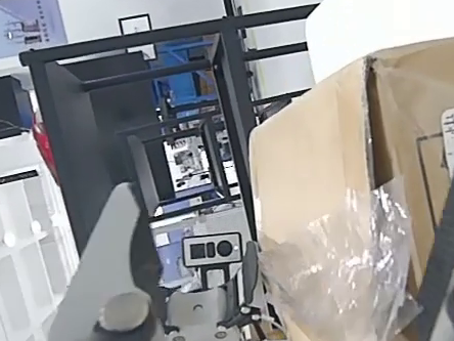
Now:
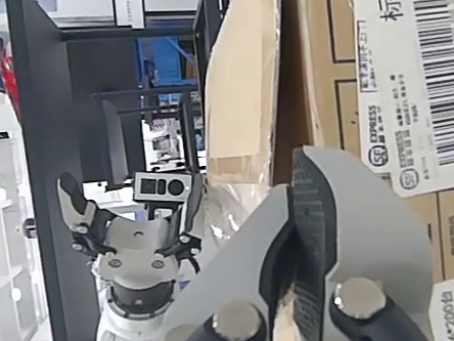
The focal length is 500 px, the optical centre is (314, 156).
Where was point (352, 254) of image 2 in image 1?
moved
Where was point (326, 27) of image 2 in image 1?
[425, 204]
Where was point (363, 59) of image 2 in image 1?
out of view
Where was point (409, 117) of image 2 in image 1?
out of view
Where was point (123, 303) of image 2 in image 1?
out of view
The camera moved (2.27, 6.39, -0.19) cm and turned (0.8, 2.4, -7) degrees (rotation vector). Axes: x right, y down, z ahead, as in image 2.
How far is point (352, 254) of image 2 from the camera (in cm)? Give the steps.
Match in image 1: it moved, so can't triangulate
Estimated depth ≈ 9.3 cm
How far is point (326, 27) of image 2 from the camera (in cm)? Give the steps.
Match in image 1: (425, 204)
Lens distortion: small
Without the rotation = (425, 204) rotated by (-0.8, -2.4, 7) degrees = (396, 222)
Disparity in y = 222 − 27 = 195 px
Pixels from centre = 222 − 156 = 66 px
Depth = (focal length × move down − pixels from centre × move ahead) ÷ disparity = (500 × 6.39 − 66 × (-0.19)) ÷ 195 = (3195 − (-12.54)) ÷ 195 = 3207.54 ÷ 195 = 16.4 cm
